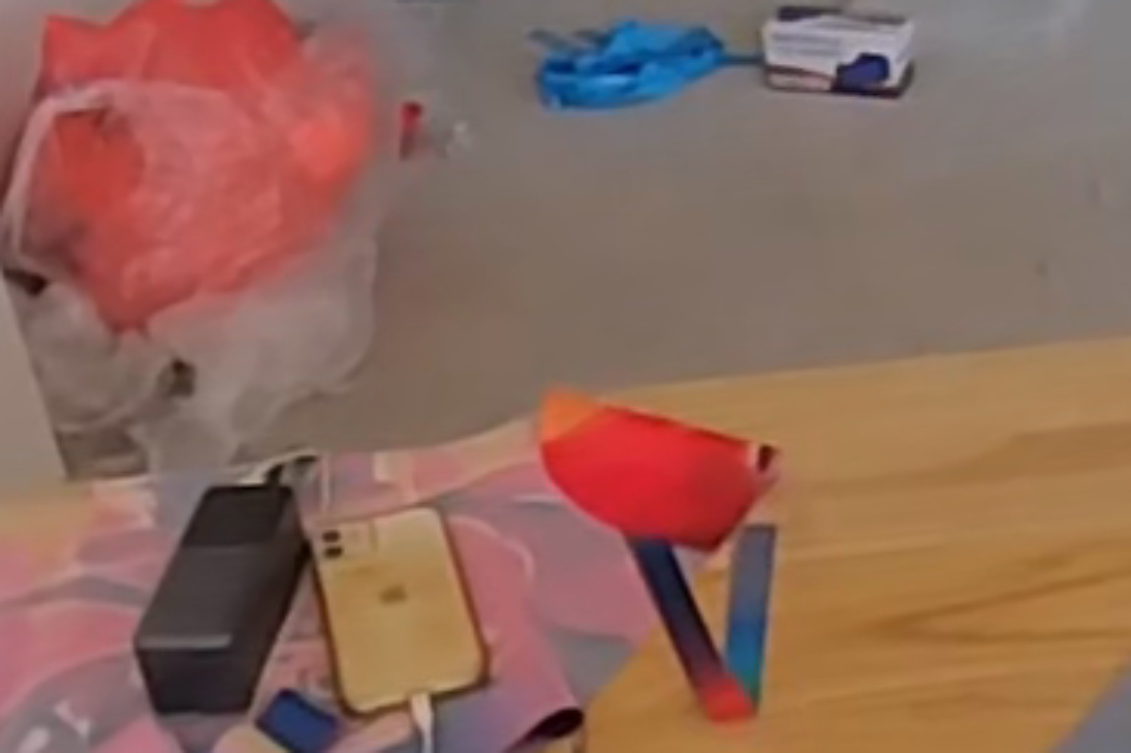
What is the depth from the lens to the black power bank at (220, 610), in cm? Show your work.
Opposite edges: (273, 475), (172, 717)
Real size across the view ≈ 14.1 cm
Apparent size = √((273 - 172)² + (717 - 475)²) = 262 px
Focal length ≈ 1870 px
Distance from the camera = focal length · real size / apparent size = 1870 · 14.1 / 262 = 100.6 cm
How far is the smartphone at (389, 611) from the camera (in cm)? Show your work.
Opposite edges: (360, 518), (407, 706)
Real size across the view ≈ 10.6 cm
Apparent size = √((407 - 360)² + (706 - 518)²) = 194 px
Distance from the camera = focal length · real size / apparent size = 1870 · 10.6 / 194 = 102.2 cm
